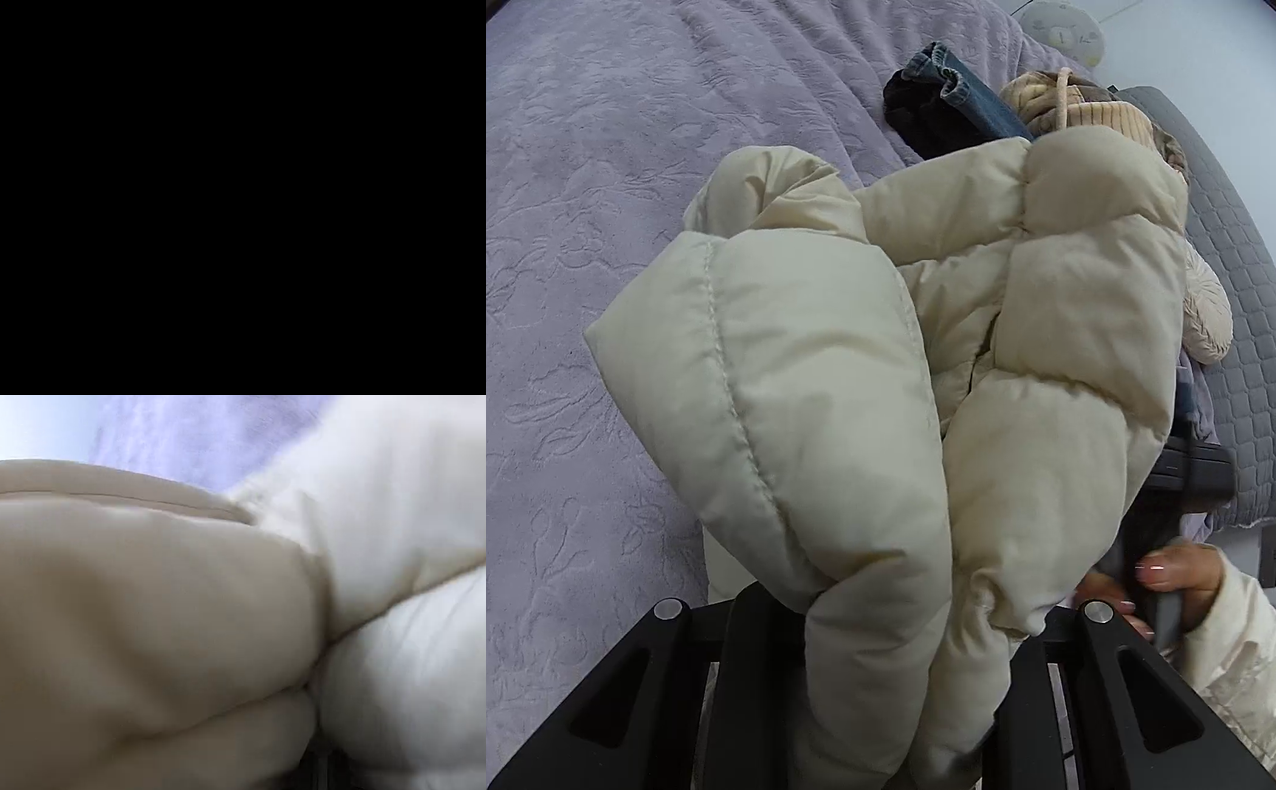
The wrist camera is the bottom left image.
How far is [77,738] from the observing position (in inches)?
2.27

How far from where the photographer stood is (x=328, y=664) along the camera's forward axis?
10.5 centimetres

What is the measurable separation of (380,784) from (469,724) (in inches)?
1.43

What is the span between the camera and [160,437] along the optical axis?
0.36 meters

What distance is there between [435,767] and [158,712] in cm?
7.0

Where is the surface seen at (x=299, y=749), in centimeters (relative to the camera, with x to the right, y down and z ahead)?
(1.6, 4.8, 10.0)

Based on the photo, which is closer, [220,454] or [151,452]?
[220,454]

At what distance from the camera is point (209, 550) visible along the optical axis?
3.22 inches

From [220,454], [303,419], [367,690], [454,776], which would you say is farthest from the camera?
[220,454]

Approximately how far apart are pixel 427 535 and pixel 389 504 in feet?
0.04

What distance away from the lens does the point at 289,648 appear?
0.09m

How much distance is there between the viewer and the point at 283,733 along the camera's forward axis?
9.6 cm

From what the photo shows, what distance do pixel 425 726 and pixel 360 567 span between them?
0.05 metres

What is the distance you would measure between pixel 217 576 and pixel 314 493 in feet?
0.15

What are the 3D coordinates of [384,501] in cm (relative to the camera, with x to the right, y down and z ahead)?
(3.6, -2.6, 8.8)

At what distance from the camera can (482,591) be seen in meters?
0.07

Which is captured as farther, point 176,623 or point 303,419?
point 303,419

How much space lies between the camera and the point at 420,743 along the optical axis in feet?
0.25

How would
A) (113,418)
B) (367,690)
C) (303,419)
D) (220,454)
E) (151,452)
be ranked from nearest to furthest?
(367,690)
(303,419)
(220,454)
(151,452)
(113,418)

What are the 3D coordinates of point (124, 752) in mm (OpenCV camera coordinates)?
(-27, 32, 68)

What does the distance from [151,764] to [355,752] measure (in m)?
0.06

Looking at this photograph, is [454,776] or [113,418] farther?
[113,418]

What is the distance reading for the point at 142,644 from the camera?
2.64 inches
